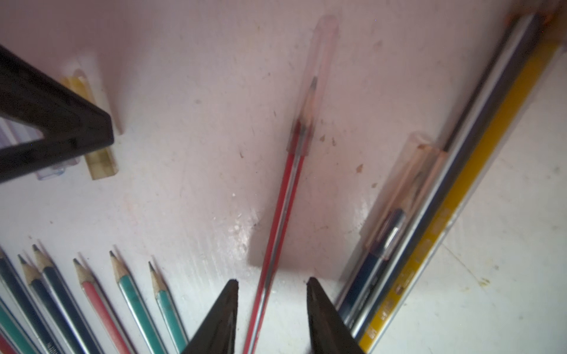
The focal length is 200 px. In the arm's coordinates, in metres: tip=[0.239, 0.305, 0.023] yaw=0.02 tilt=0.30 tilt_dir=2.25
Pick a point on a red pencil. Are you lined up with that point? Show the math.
Red pencil: pixel (278, 220)
Where the gripper would land: (280, 270)
Gap right in the image ≈ -0.001 m
Gap up in the image ≈ 0.028 m
Image right, in the arm's axes = (cos(yaw), sin(yaw)) = (cos(0.02), sin(0.02)) = (1.000, 0.020)
Image up, in the arm's axes = (-sin(yaw), cos(yaw)) = (-0.020, 1.000)
Move = gap right × image right + gap up × image up = -0.001 × (1.000, 0.020) + 0.028 × (-0.020, 1.000) = (-0.002, 0.028) m
Target = tip + move = (0.239, 0.305) + (-0.002, 0.028) = (0.237, 0.333) m
Length of the move = √((-0.002)² + 0.028²) = 0.028 m
Lined up (within 0.02 m)? 0.028 ≥ 0.02, so no
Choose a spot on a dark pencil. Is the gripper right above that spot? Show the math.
Dark pencil: pixel (365, 276)
Where the gripper would land: (280, 270)
Gap right in the image ≈ 0.042 m
Gap up in the image ≈ 0.006 m, after correcting for the viewing angle (in raw pixels, the point is below the landing spot)
Image right, in the arm's axes = (cos(yaw), sin(yaw)) = (cos(0.02), sin(0.02)) = (1.000, 0.020)
Image up, in the arm's axes = (-sin(yaw), cos(yaw)) = (-0.020, 1.000)
Move = gap right × image right + gap up × image up = 0.042 × (1.000, 0.020) + 0.006 × (-0.020, 1.000) = (0.042, 0.007) m
Target = tip + move = (0.239, 0.305) + (0.042, 0.007) = (0.281, 0.312) m
Length of the move = √(0.042² + 0.007²) = 0.043 m
Lined up (within 0.02 m)? 0.043 ≥ 0.02, so no
